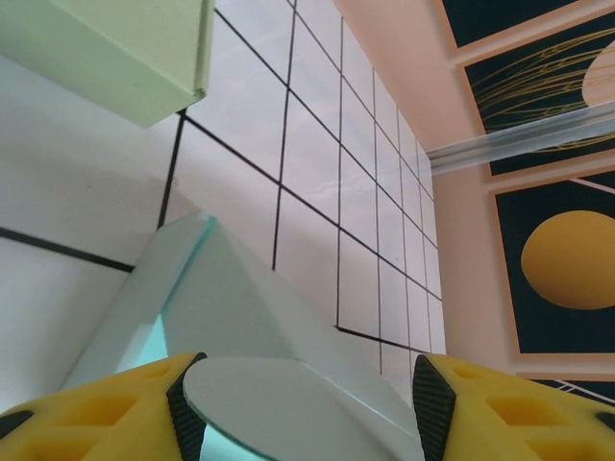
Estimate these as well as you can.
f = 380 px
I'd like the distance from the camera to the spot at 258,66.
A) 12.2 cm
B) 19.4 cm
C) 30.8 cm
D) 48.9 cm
C
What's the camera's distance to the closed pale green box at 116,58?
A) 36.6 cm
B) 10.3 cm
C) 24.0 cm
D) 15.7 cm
D
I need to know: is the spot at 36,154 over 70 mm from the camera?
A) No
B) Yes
B
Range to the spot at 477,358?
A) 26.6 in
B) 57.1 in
A
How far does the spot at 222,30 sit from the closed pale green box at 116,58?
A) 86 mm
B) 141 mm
B
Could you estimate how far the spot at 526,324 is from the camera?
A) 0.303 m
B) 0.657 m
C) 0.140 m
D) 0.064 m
B
